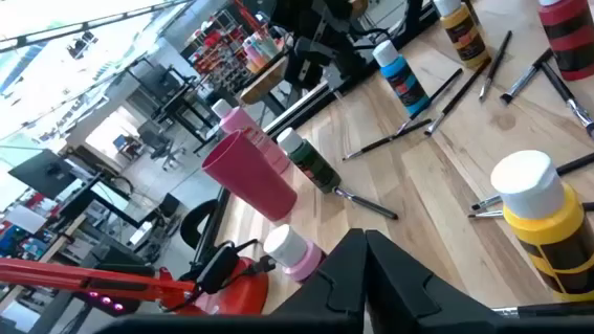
Q1. which is closer to the gripper's fingertips, the white-capped blue bottle near 394,68 or the white cap near 525,176? give the object's name.
A1. The white cap.

Q2. Looking at the image, are the gripper's fingertips to the left or to the right of the pink paint bottle near 291,250?
A2. Right.

Q3. Which way, closer to the camera or farther from it, must the white-capped blue bottle near 394,68 be carried to arrive at the pink paint bottle near 291,250?
A3. Closer.

Q4. Compared to the pink paint bottle near 291,250, which way vertically is the white-capped blue bottle near 394,68 in the image, down or up?
A4. Up.

